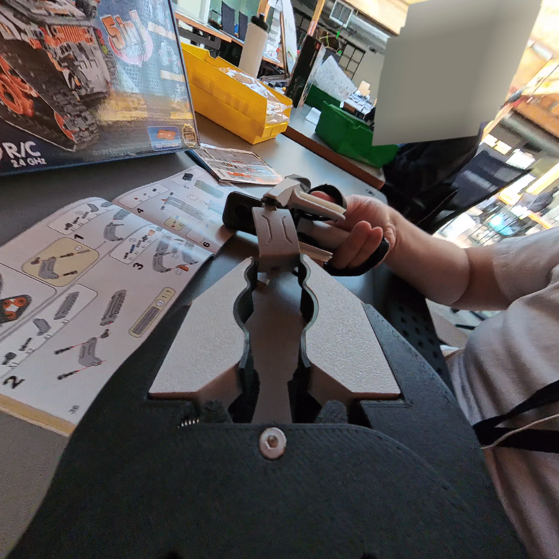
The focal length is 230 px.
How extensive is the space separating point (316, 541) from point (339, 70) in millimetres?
1870

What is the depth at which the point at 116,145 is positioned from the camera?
0.262 meters

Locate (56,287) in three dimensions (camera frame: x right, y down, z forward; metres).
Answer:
(-0.162, 0.006, 0.170)

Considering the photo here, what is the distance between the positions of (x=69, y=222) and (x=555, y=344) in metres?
0.451

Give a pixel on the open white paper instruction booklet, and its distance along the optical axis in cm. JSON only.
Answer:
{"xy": [90, 272], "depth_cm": 18.5}

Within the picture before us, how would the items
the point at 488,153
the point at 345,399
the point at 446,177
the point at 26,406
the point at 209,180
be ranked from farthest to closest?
1. the point at 488,153
2. the point at 446,177
3. the point at 209,180
4. the point at 26,406
5. the point at 345,399

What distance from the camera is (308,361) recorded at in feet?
0.235

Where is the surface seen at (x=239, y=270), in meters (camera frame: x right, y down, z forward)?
(-0.020, -0.004, 0.116)

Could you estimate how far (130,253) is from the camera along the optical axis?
205 mm

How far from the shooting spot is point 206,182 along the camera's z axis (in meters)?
0.366

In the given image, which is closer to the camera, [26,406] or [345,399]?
[345,399]

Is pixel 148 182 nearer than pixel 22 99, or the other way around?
pixel 22 99

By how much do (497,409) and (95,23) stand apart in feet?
1.783

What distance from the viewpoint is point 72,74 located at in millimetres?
217

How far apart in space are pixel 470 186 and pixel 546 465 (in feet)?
4.581

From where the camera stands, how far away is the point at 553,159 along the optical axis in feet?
14.821

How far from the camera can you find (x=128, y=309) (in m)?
0.180

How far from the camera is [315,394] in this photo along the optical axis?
73mm
